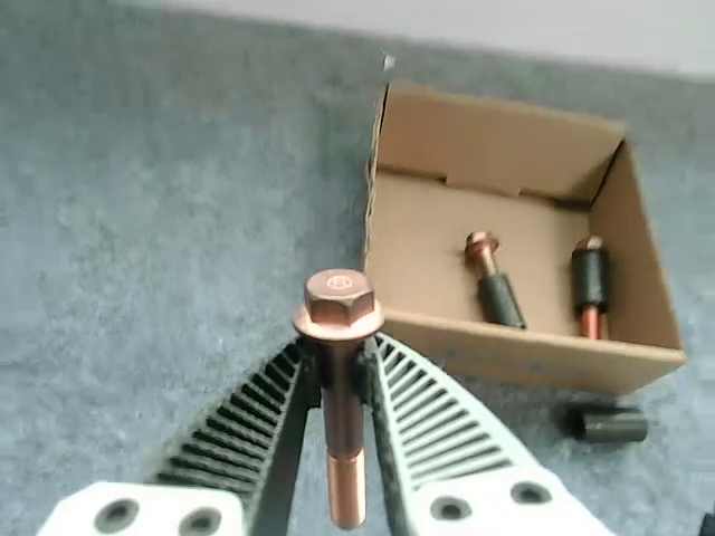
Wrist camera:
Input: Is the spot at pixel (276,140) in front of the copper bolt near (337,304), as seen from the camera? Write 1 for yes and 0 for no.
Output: 0
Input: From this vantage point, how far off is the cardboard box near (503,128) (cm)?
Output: Its depth is about 30.8 cm.
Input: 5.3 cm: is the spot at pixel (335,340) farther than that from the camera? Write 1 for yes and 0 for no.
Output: 1
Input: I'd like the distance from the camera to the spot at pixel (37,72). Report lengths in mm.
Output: Around 343 mm.
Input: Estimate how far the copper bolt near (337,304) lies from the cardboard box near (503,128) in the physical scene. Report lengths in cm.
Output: Just about 24.2 cm.
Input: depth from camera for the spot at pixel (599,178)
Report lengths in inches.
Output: Somewhere near 12.8 in.
